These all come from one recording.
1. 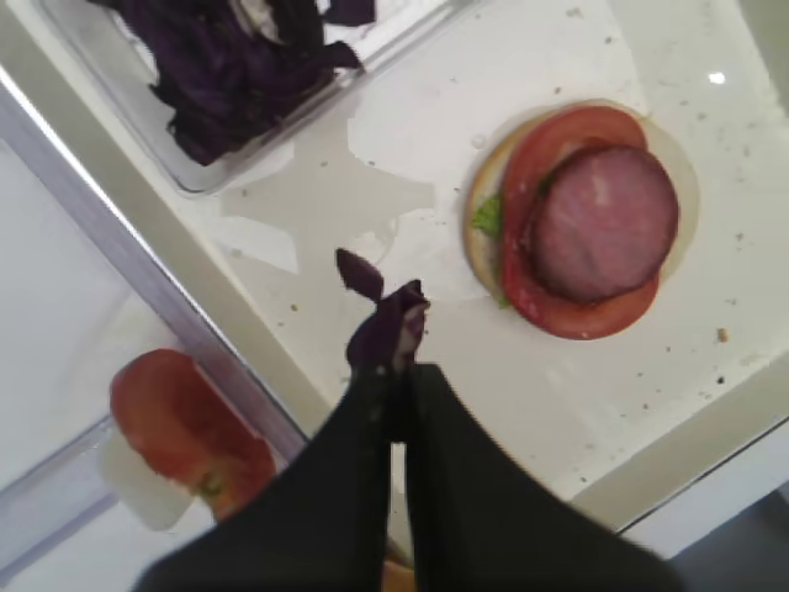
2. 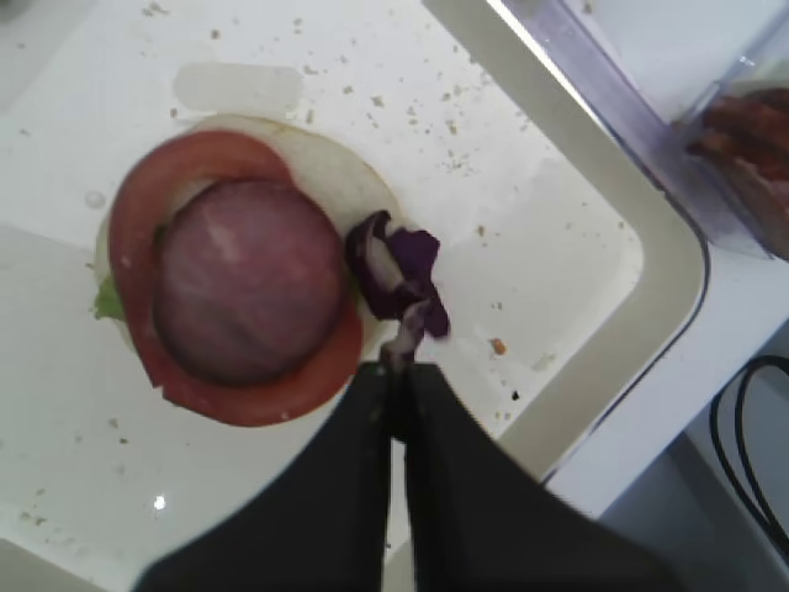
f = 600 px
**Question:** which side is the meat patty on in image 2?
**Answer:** left

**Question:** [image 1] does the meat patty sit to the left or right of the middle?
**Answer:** right

